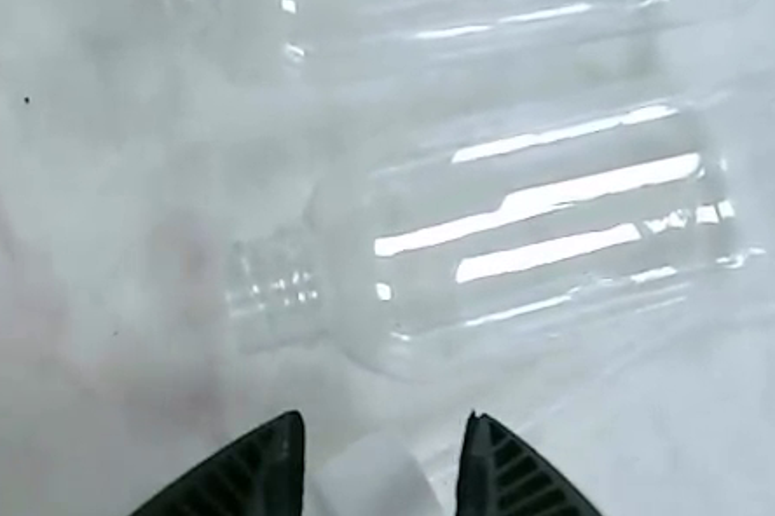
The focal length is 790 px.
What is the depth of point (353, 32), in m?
0.166
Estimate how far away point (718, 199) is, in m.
0.180
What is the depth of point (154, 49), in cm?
15.6
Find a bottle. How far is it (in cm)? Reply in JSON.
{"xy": [531, 224], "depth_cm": 16.9}
